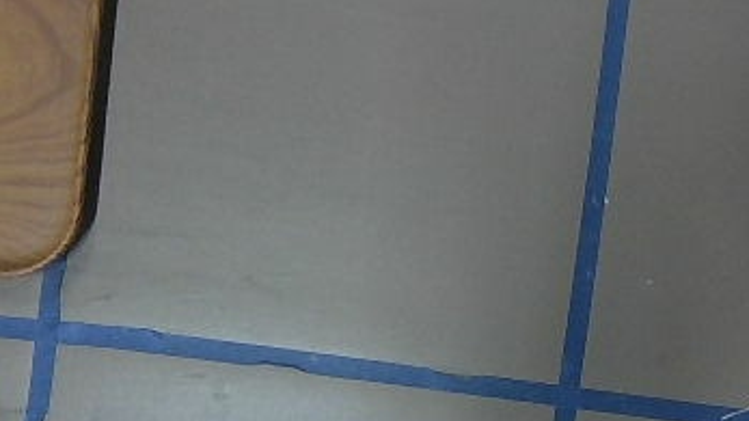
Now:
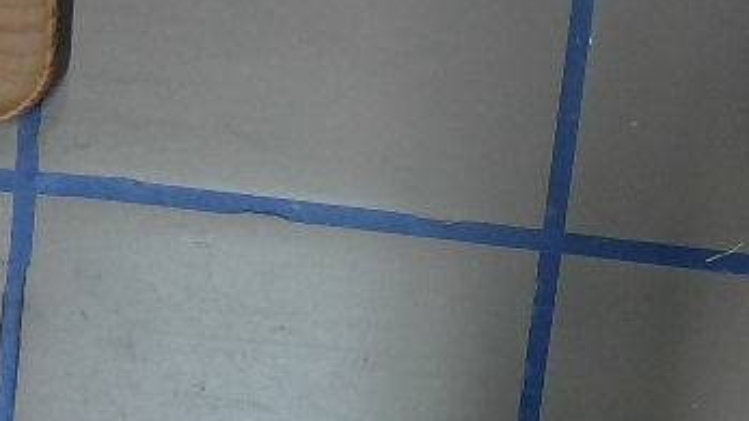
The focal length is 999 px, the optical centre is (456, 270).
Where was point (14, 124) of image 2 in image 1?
[38, 275]
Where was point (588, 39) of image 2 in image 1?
[604, 199]
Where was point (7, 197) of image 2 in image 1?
[28, 346]
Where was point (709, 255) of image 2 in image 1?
[724, 413]
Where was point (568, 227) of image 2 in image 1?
[584, 383]
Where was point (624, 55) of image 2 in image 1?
[639, 214]
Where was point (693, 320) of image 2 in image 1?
out of view
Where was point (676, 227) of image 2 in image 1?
[691, 384]
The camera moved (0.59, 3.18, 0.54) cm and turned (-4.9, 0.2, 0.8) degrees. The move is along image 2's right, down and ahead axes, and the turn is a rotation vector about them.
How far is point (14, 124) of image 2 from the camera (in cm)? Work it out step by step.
In image 1: (38, 275)
Lens distortion: small
Without the rotation = (38, 275) rotated by (4.9, -0.2, -0.8) degrees = (32, 195)
Shift in y = 195 - 124 = 71 px
Pixels from centre = 195 - 270 = -75 px
Depth = (focal length * move down - pixels from centre * move ahead) / shift = (999 * 3.18 - (-75) * 0.54) / 71 = (3176.82 - (-40.5)) / 71 = 3217.32 / 71 = 45.3 cm
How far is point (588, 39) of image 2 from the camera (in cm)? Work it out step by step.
In image 1: (604, 199)
Lens distortion: small
Without the rotation = (604, 199) rotated by (4.9, -0.2, -0.8) degrees = (600, 110)
Shift in y = 110 - 39 = 71 px
Pixels from centre = 110 - 270 = -160 px
Depth = (focal length * move down - pixels from centre * move ahead) / shift = (999 * 3.18 - (-160) * 0.54) / 71 = (3176.82 - (-86.4)) / 71 = 3263.22 / 71 = 46.0 cm
